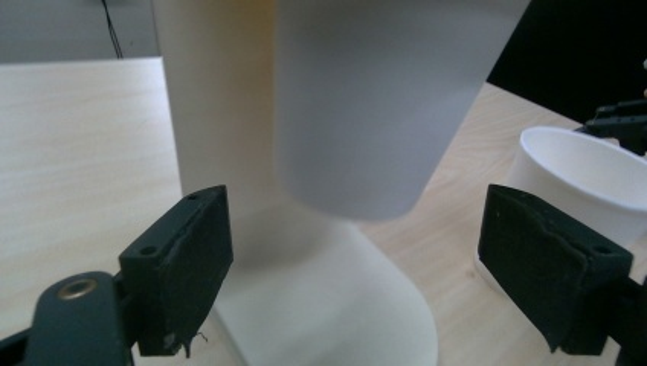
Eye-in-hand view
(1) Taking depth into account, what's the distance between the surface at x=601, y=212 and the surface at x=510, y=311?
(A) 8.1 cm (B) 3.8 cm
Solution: (A)
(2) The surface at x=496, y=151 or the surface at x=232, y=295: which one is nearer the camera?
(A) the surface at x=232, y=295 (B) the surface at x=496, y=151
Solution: (A)
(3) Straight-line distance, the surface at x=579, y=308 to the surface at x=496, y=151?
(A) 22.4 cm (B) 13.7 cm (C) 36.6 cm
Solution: (C)
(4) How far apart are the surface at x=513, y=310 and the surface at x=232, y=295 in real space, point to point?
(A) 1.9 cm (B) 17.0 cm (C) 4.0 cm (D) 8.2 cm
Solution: (B)
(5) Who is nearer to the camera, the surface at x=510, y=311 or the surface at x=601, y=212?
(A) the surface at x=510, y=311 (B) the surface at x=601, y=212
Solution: (B)
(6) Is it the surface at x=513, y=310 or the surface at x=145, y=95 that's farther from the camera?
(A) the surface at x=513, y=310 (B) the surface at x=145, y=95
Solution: (B)
